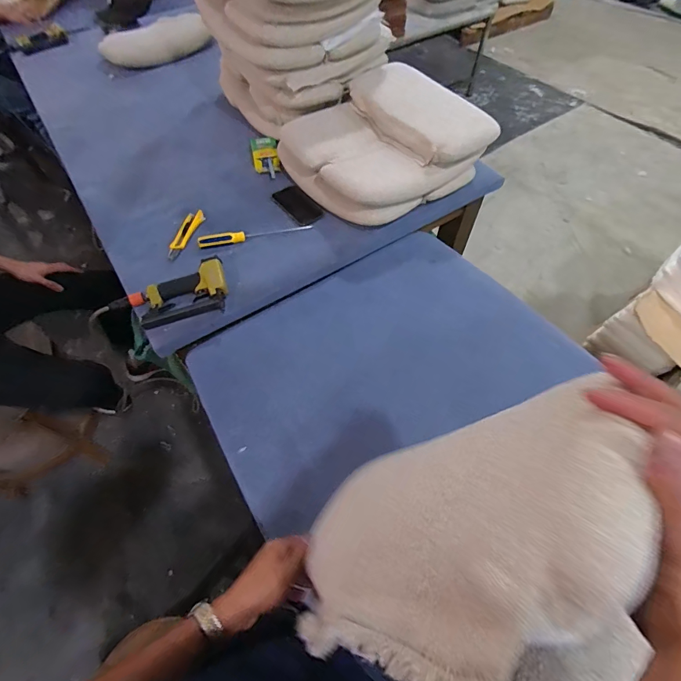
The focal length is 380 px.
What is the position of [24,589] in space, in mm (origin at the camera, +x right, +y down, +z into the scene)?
(-1089, 857, 1323)

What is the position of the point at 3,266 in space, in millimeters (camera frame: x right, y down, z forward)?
(-1161, -254, 1320)

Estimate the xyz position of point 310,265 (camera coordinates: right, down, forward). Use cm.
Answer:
(-7.4, -18.5, 95.1)

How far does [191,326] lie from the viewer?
0.865 metres

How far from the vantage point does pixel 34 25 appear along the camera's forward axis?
154.1cm

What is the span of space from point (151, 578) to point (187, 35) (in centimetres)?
194.7

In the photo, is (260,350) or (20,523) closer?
(260,350)

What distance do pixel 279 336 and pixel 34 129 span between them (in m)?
2.269

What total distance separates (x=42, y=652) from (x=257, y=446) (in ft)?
3.878

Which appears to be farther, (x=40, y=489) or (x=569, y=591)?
(x=40, y=489)

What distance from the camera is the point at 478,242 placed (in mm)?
2055

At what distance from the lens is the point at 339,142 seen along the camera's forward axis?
3.381ft

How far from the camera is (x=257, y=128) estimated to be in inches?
48.17

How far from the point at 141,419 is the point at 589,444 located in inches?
67.40

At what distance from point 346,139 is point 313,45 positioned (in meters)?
0.259

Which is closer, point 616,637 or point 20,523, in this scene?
point 616,637

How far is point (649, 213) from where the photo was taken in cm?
217.3

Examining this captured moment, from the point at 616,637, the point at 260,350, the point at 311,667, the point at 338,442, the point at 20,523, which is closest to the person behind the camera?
the point at 616,637

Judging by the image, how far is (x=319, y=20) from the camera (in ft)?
3.247

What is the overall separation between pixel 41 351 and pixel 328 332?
3.070ft

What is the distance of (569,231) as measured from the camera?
215.5 centimetres

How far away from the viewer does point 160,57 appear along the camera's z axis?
145.3 centimetres

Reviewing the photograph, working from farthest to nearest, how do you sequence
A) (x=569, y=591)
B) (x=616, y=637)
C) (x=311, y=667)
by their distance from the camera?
(x=311, y=667) → (x=616, y=637) → (x=569, y=591)
